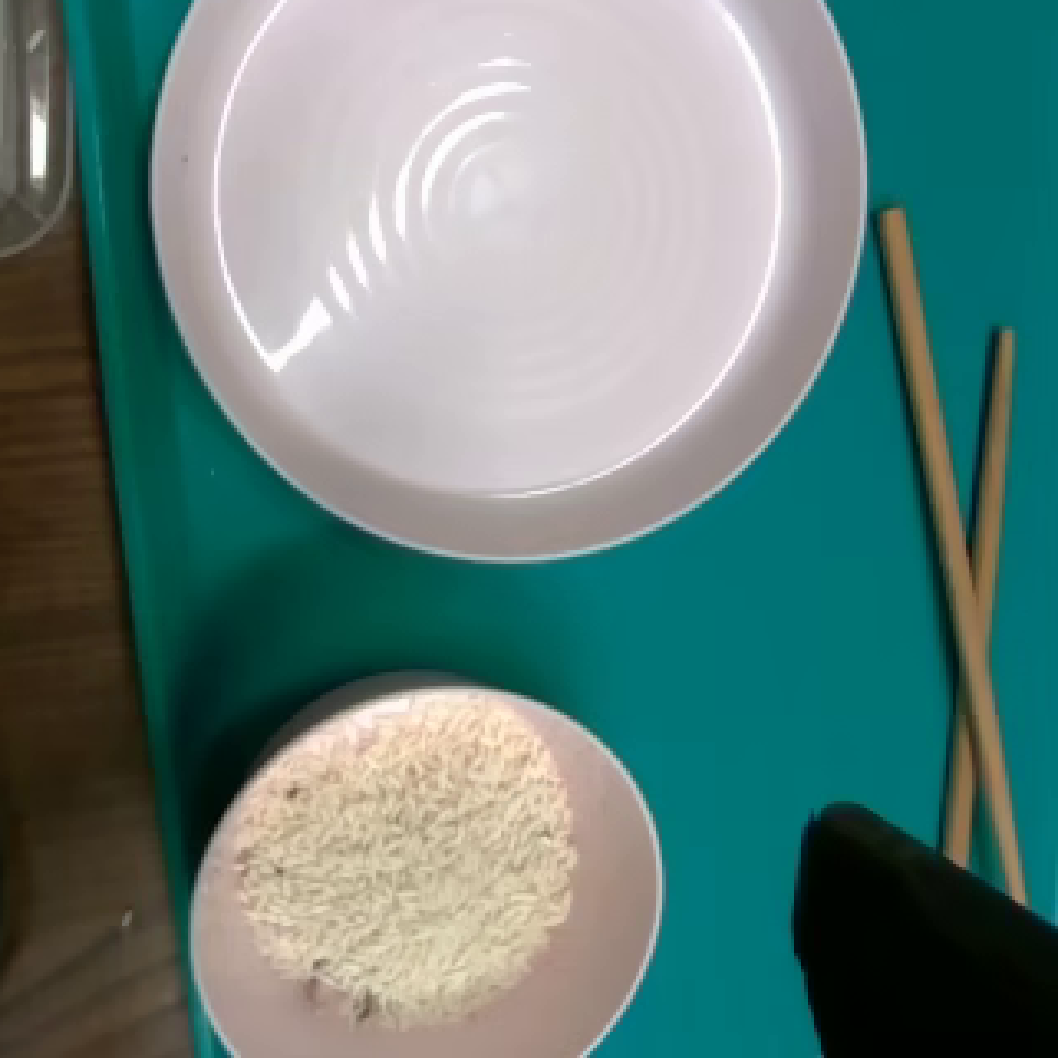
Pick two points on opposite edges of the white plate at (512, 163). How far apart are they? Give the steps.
Actual size ≈ 18.7 cm
Edges: (153, 215), (861, 215)
Apparent size = 861 − 153 = 708 px
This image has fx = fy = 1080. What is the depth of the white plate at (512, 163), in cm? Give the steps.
Depth = focal length × actual size / apparent size = 1080 × 18.7 / 708 = 28.5 cm
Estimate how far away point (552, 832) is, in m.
0.30
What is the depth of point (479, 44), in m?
0.28
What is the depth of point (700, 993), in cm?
33.9
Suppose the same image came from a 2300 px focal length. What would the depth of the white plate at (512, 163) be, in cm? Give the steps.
Depth = focal length × actual size / apparent size = 2300 × 18.7 / 708 = 60.7 cm
